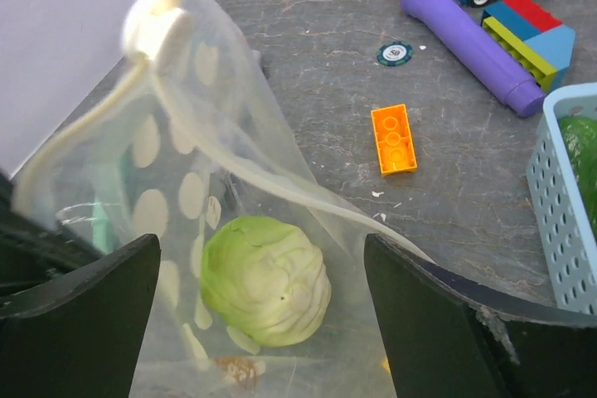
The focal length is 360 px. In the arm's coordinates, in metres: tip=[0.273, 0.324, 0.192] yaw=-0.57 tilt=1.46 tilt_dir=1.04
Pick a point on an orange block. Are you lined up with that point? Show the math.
Orange block: at (390, 118)
Where the gripper would land if lowered vertically: (328, 332)
Error right in the image ≈ 0.083 m
Error up in the image ≈ 0.182 m
Image right, in the arm's axes = (cos(yaw), sin(yaw)) = (cos(-0.57), sin(-0.57)) = (0.842, -0.540)
Image up, in the arm's axes = (-sin(yaw), cos(yaw)) = (0.540, 0.842)
Move = error right * image right + error up * image up = 0.083 * (0.842, -0.540) + 0.182 * (0.540, 0.842) = (0.168, 0.108) m
Goal = tip + move = (0.273, 0.324) + (0.168, 0.108) = (0.441, 0.432) m
Distance to move = sqrt(0.168^2 + 0.108^2) = 0.200 m
Lined up (within 0.02 m)? 0.200 >= 0.02, so no
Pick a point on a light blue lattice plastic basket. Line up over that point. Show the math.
Light blue lattice plastic basket: at (585, 279)
Where the gripper would land if lowered vertically: (328, 332)
Error right in the image ≈ 0.160 m
Error up in the image ≈ 0.005 m
Image right, in the arm's axes = (cos(yaw), sin(yaw)) = (cos(-0.57), sin(-0.57)) = (0.842, -0.540)
Image up, in the arm's axes = (-sin(yaw), cos(yaw)) = (0.540, 0.842)
Move = error right * image right + error up * image up = 0.160 * (0.842, -0.540) + 0.005 * (0.540, 0.842) = (0.137, -0.082) m
Goal = tip + move = (0.273, 0.324) + (0.137, -0.082) = (0.410, 0.242) m
Distance to move = sqrt(0.137^2 + (-0.082)^2) = 0.160 m
Already lined up (within 0.02 m)? 0.160 >= 0.02, so no
